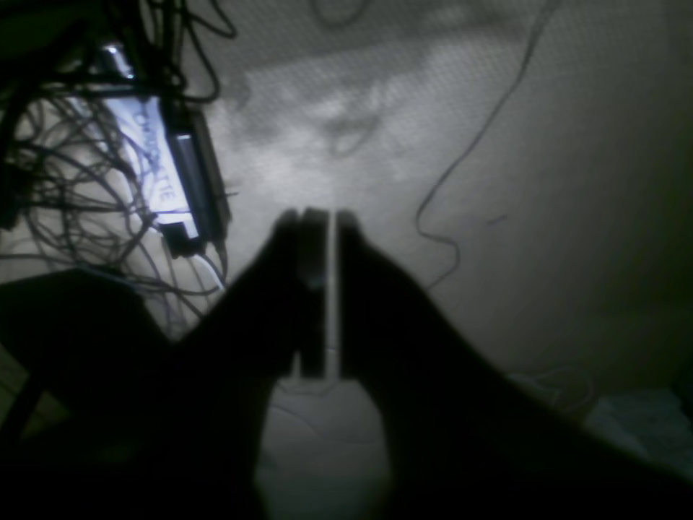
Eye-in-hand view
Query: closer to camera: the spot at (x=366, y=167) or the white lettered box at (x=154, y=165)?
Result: the white lettered box at (x=154, y=165)
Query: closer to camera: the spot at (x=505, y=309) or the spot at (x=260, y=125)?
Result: the spot at (x=260, y=125)
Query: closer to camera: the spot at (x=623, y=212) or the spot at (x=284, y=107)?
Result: the spot at (x=284, y=107)
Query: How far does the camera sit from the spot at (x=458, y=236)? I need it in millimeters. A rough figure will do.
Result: 780 millimeters
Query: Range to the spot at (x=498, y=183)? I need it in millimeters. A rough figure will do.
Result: 730 millimeters
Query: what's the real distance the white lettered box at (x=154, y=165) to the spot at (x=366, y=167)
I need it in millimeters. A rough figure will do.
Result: 330 millimeters
